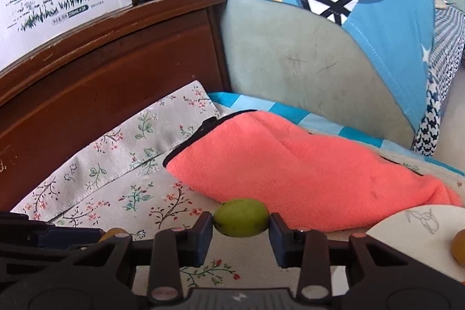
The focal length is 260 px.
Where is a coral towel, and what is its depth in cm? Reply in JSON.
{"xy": [323, 183], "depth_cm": 20.4}
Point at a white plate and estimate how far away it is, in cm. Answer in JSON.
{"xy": [422, 233], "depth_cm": 15.7}
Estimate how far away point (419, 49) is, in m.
0.195
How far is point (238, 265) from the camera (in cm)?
18.4
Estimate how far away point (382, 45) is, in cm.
21.6
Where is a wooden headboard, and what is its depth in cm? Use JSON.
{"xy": [56, 101], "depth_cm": 25.1}
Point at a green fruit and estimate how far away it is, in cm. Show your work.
Position in the image: (241, 217)
Edge pixels: (241, 199), (241, 237)
Apparent size = 237 - 199 = 38 px
Physical size: about 2.1 cm
Depth = focal length * physical size / apparent size = 260 * 2.1 / 38 = 14.4 cm
